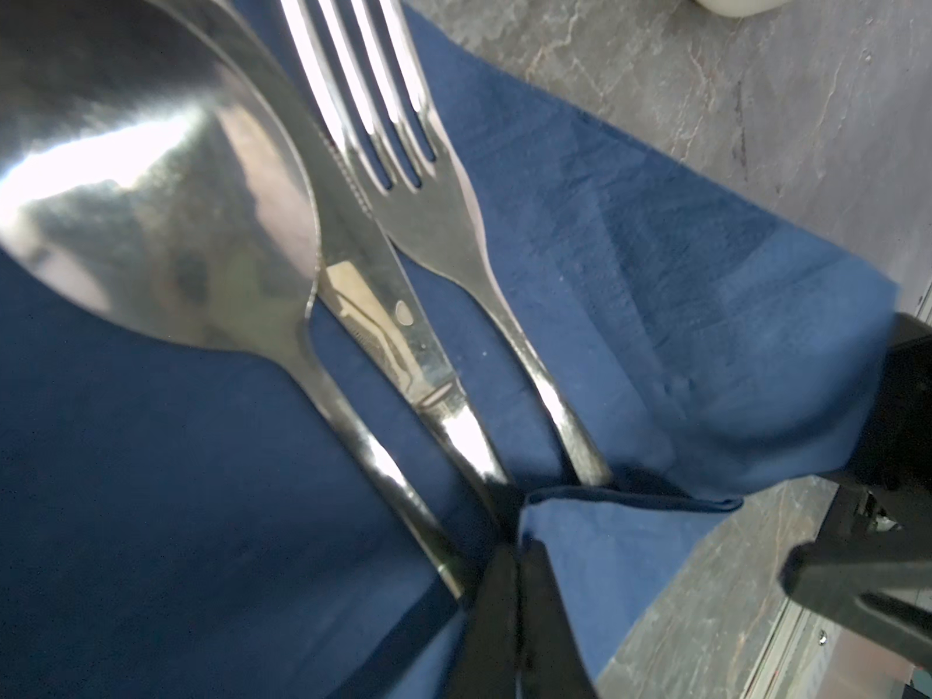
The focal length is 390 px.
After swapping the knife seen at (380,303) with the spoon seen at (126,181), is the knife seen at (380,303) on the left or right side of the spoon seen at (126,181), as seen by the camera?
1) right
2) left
2)
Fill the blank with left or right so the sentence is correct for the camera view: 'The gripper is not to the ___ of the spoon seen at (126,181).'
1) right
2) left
2)
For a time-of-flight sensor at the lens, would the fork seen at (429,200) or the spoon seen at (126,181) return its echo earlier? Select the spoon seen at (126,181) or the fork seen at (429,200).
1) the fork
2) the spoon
2)
